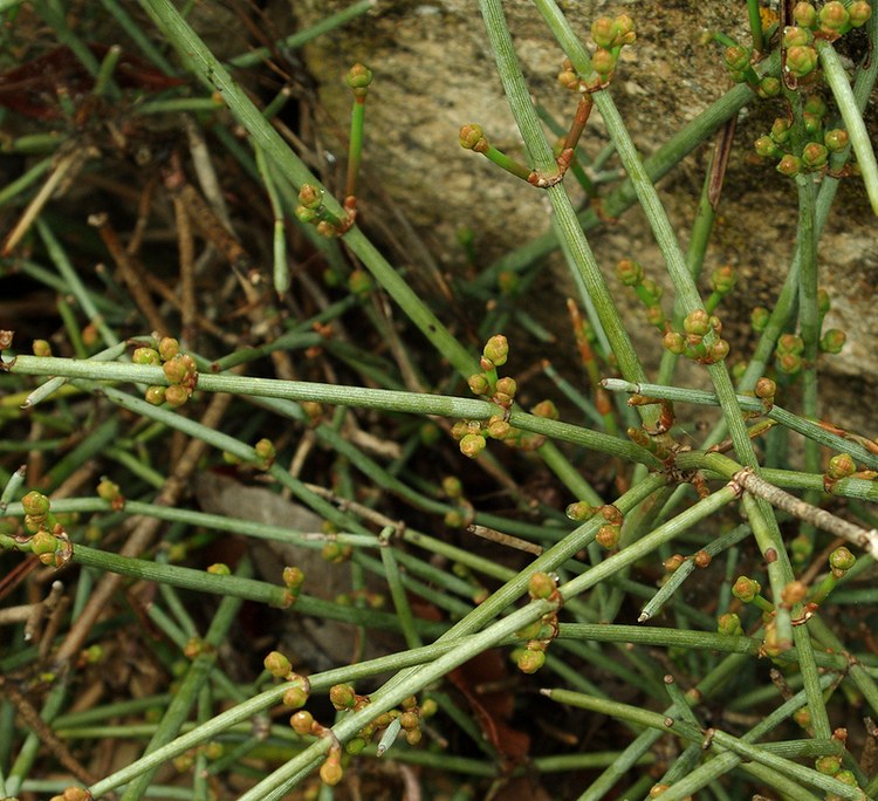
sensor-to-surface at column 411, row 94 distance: 227 mm
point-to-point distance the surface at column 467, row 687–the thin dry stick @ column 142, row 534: 51 mm
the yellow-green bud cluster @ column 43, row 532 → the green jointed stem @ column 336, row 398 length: 35 mm
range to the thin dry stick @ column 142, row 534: 228 mm
